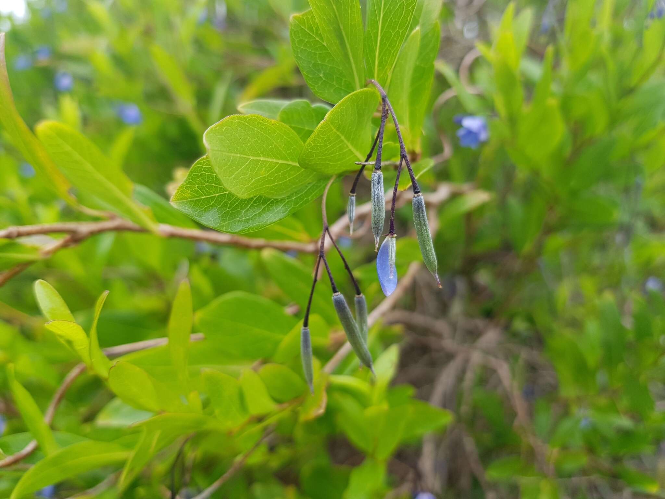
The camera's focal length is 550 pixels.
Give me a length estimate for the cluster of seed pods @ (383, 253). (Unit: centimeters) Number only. 6.9
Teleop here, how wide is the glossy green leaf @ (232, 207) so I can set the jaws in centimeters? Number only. 1.9
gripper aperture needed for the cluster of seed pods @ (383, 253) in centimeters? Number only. 2.7
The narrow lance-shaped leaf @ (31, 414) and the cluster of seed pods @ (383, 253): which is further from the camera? narrow lance-shaped leaf
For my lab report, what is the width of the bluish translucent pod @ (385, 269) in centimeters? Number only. 0.4
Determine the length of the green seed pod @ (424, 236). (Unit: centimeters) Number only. 2.0
